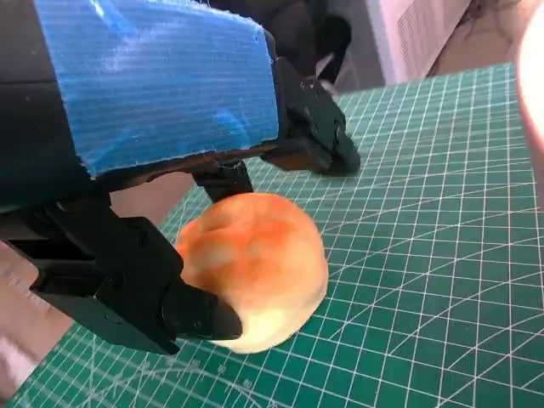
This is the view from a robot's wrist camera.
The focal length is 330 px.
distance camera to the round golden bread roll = 0.121 metres
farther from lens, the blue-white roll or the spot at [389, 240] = not in this picture
